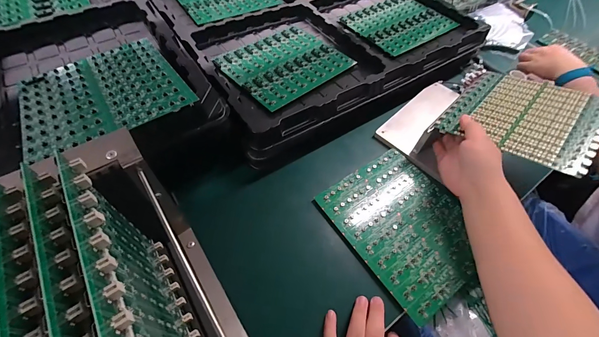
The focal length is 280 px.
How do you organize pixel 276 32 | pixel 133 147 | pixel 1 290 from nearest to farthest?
pixel 1 290, pixel 133 147, pixel 276 32

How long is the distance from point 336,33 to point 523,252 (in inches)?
17.88

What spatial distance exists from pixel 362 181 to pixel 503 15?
2.084ft

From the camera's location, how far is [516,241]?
29.7 centimetres

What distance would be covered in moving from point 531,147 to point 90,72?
1.868 ft

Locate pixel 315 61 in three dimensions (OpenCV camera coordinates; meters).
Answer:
(0.028, -0.190, 0.489)

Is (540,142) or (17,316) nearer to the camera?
(17,316)

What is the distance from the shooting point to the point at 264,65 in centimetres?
47.5

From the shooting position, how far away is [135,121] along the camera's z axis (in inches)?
11.10

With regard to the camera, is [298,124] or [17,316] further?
[298,124]

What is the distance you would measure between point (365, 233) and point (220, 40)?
435mm

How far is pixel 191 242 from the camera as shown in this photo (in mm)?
330

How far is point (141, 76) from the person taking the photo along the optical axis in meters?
0.340

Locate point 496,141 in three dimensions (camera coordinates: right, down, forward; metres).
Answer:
(0.260, -0.036, 0.364)

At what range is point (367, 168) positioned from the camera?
1.410ft

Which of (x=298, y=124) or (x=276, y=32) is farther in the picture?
(x=276, y=32)

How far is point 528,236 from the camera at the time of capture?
298 mm

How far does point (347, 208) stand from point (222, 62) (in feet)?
1.049

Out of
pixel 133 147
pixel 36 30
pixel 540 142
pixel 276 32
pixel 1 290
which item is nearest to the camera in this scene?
pixel 1 290

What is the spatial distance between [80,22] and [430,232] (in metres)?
0.595

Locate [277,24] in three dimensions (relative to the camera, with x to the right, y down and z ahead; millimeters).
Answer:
(-45, -296, 566)

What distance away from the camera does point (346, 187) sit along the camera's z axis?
408 mm

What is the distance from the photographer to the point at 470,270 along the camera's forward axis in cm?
34.3
